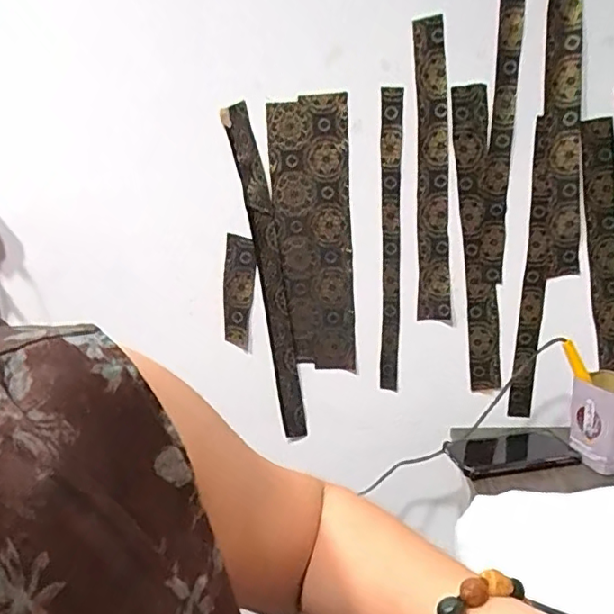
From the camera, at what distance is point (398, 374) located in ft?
3.005

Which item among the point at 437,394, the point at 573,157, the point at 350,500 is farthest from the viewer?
the point at 437,394

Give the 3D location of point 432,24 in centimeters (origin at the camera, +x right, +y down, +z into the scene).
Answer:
(18.3, -41.0, 84.0)

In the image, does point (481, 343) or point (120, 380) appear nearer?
point (120, 380)

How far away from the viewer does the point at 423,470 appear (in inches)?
37.09

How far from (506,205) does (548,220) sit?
7.0 centimetres

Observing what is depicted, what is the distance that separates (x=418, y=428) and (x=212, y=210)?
0.469 metres

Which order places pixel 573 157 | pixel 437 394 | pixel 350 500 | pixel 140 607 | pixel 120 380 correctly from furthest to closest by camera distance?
pixel 437 394, pixel 573 157, pixel 350 500, pixel 120 380, pixel 140 607

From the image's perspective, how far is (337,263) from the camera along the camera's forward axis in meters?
0.881

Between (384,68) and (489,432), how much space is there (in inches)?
21.92

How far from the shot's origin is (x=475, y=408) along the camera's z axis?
2.918 feet

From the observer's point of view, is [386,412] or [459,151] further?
[386,412]

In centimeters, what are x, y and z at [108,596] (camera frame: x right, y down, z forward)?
(-6.8, 10.0, 19.9)

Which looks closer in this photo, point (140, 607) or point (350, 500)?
point (140, 607)

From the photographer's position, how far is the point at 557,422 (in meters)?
0.887

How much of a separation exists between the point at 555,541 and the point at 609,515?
0.072m

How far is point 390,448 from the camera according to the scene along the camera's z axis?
918 millimetres

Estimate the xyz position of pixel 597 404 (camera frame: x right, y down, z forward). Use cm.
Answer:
(37.6, 12.7, 74.8)

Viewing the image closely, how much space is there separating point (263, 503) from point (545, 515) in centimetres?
49.9

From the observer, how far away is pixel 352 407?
0.928 meters

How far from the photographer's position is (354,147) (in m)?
0.846

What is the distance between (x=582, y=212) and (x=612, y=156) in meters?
0.086

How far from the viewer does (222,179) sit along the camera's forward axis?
86.9 cm
